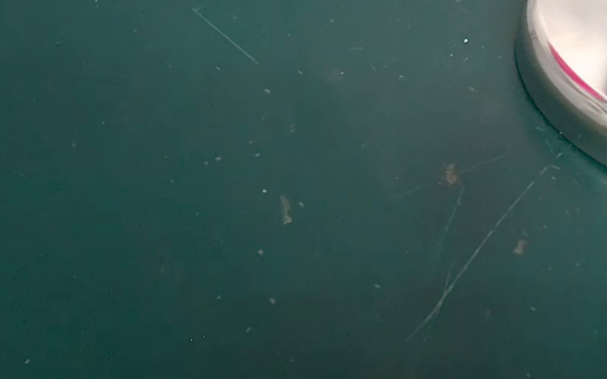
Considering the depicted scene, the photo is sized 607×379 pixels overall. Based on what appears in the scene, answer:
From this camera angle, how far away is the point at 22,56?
0.271 metres

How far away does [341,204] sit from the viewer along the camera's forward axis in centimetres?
19.7

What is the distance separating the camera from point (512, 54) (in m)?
0.222

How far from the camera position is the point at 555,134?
0.194 meters

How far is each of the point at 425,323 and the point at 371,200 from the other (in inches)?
1.90

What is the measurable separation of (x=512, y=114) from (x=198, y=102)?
13.0 cm

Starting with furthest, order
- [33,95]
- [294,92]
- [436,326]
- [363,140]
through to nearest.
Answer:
[33,95] > [294,92] > [363,140] > [436,326]

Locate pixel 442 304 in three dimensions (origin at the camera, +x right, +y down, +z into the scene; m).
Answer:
(0.045, 0.035, 0.168)

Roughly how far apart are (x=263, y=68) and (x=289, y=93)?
0.020m

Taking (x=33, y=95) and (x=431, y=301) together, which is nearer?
(x=431, y=301)

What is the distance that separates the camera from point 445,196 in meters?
0.189

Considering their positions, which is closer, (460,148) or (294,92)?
(460,148)

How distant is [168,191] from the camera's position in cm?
21.5

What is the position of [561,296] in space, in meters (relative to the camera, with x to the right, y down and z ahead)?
(0.084, 0.034, 0.160)

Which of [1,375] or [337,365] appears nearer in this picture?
[337,365]

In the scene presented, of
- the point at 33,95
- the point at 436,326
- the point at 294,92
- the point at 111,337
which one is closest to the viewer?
the point at 436,326

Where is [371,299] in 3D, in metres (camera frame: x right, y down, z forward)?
(0.023, 0.033, 0.175)

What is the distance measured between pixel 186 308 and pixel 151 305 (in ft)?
0.036

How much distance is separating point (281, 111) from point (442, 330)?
0.355 ft

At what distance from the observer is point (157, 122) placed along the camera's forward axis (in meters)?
0.235

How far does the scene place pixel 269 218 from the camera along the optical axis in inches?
7.88

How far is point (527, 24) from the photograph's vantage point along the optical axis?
0.207 m
